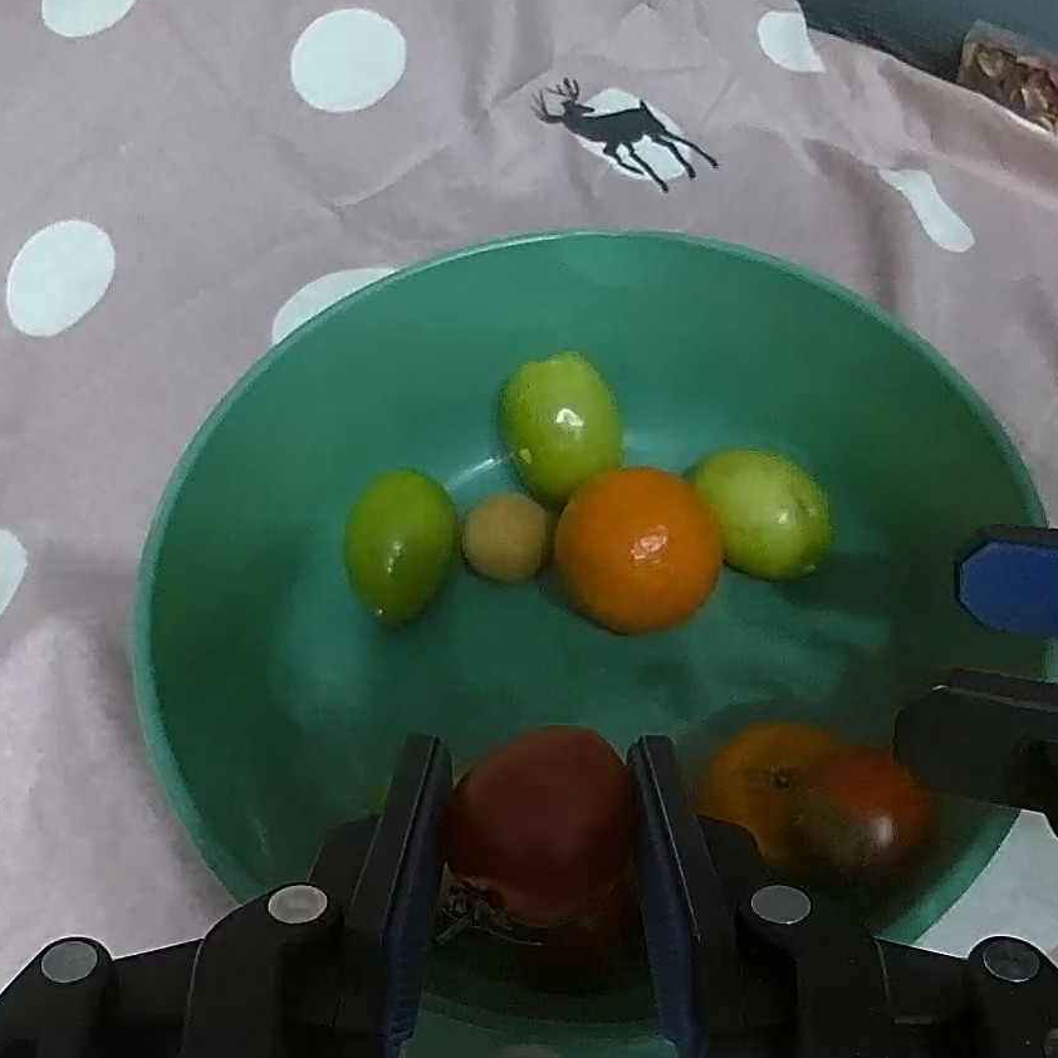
The dark red tomato located at (537, 826) is at a depth of 100 mm.
The width of the dark red tomato located at (537, 826) is 26 mm.
